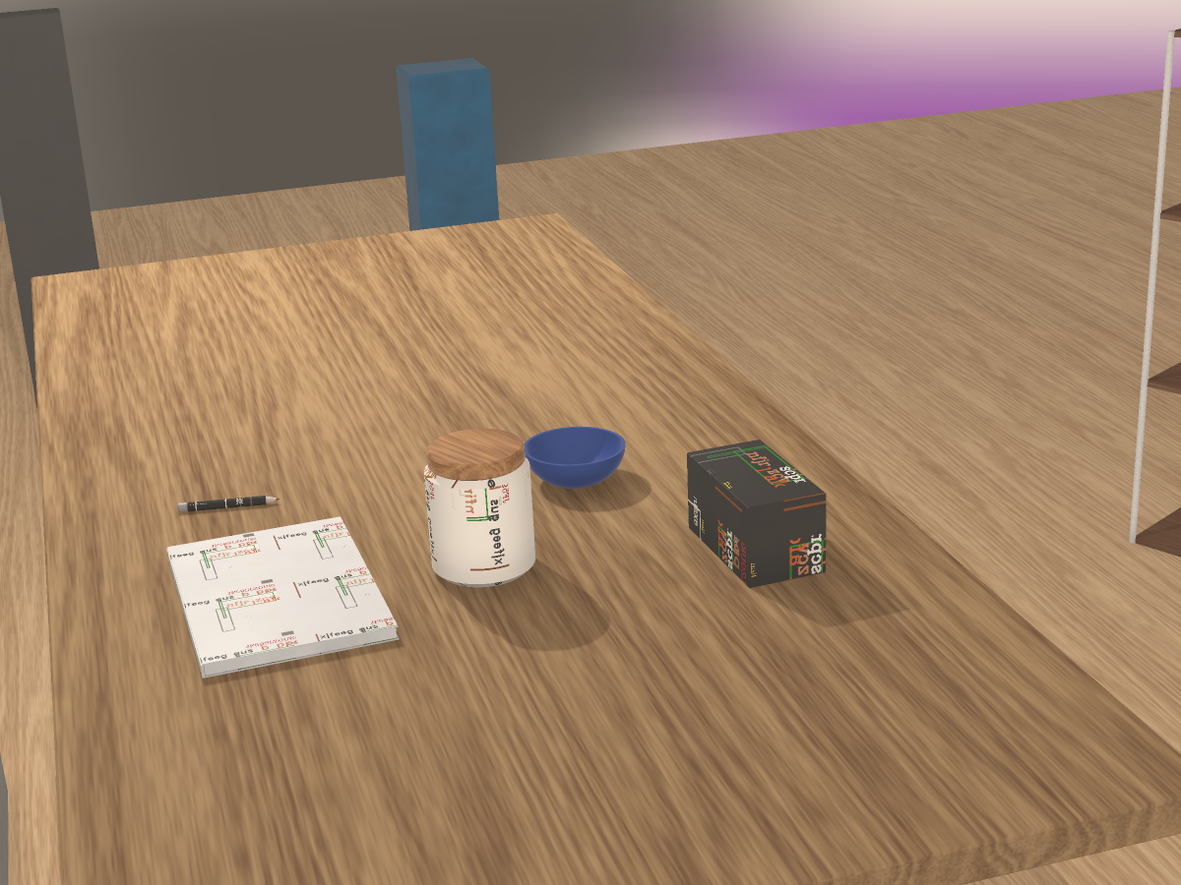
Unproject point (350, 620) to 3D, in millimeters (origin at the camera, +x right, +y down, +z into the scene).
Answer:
(-190, 142, 1433)

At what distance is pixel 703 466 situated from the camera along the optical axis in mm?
1535

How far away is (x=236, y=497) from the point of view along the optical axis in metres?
1.702

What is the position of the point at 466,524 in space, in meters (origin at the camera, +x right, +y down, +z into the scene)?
(-0.102, 0.067, 1.476)

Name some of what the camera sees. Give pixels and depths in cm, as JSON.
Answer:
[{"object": "bowl", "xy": [575, 455], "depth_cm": 173.1}, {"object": "book", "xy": [278, 596], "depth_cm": 147.8}]

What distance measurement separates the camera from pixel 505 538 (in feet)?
4.878

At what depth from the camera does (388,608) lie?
1.450 m

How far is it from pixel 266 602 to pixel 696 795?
44.0 centimetres

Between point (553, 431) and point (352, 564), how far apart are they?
0.285 m

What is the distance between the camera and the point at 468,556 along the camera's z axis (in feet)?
4.879

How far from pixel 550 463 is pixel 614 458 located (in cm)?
6.0

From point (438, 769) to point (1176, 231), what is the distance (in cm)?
433.7

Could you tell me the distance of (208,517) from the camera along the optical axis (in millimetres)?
1661

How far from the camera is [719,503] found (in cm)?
151.0

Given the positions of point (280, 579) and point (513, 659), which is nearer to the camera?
point (513, 659)

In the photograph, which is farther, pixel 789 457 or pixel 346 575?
pixel 789 457

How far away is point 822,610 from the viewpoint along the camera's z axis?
1.440 metres

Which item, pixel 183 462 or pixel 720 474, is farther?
pixel 183 462
